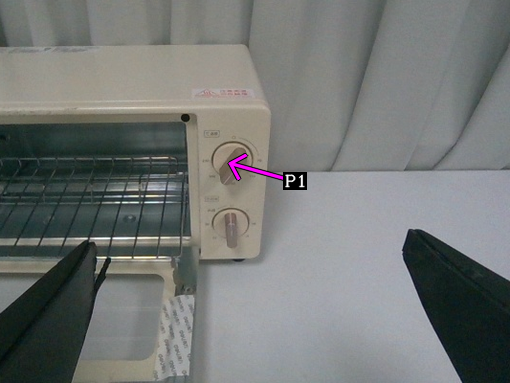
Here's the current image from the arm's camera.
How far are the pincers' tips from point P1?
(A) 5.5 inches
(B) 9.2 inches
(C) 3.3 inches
B
